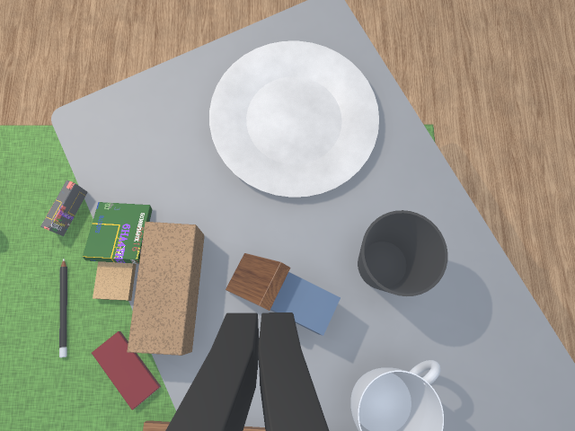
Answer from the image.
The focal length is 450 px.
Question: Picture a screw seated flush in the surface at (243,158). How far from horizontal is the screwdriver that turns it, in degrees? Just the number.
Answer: 78

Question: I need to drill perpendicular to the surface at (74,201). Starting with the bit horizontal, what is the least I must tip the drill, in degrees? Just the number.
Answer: 0

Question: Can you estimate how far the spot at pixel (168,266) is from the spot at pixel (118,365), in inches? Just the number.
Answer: 5.4

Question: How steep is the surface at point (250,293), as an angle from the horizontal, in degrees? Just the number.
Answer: 58

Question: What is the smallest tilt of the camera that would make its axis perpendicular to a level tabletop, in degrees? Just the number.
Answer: 14

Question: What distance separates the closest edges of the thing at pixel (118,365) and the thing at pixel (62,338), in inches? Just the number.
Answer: 1.2

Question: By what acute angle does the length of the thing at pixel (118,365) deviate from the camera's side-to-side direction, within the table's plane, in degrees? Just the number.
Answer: 50

